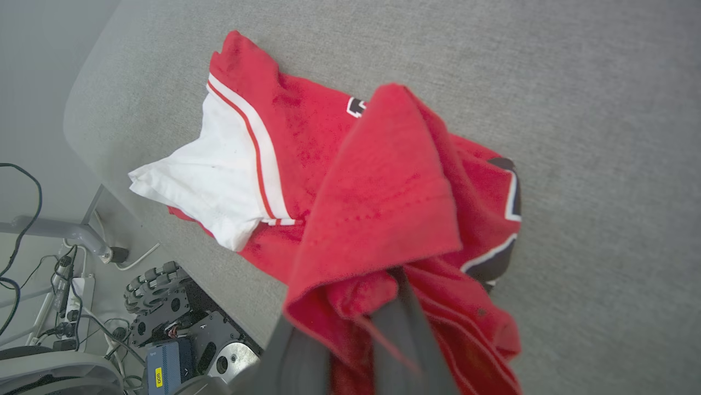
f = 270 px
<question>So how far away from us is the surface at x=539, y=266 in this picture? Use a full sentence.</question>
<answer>The surface at x=539, y=266 lies at roughly 14.0 centimetres from the camera.</answer>
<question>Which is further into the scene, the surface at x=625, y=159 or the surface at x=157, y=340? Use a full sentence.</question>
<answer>Checking the surface at x=625, y=159 against the surface at x=157, y=340, the farther from the camera turns out to be the surface at x=157, y=340.</answer>
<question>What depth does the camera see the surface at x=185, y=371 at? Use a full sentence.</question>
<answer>The surface at x=185, y=371 sits 47.5 centimetres from the camera.</answer>
